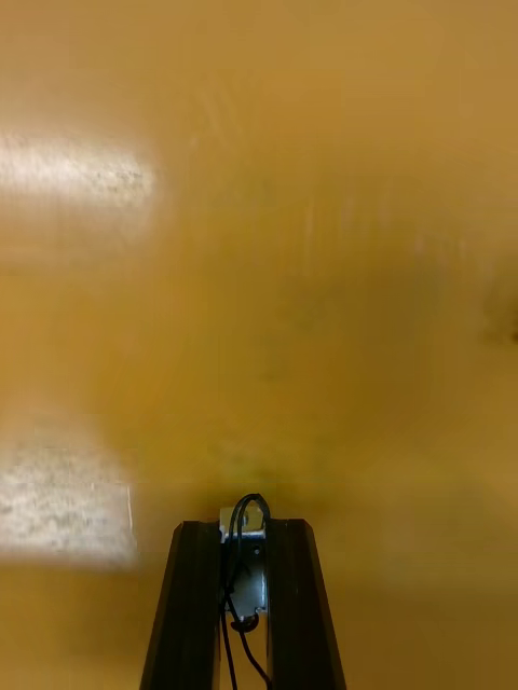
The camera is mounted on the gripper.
Of the spot at pixel [140, 67] and the spot at pixel [371, 449], the one with the larger depth is the spot at pixel [371, 449].
The image puts the spot at pixel [335, 16] at a depth of 81 mm.
In the real scene, the spot at pixel [138, 214] and the spot at pixel [140, 67] are separated by 28 mm, point to point.
Relative to the camera, the spot at pixel [458, 544] sits at a depth of 112 mm.
The spot at pixel [138, 214] has a depth from the camera of 89 mm.
The camera's distance to the spot at pixel [454, 403] comes out to 101 mm.
The distance from the camera to the spot at pixel [195, 354] is 97 mm.
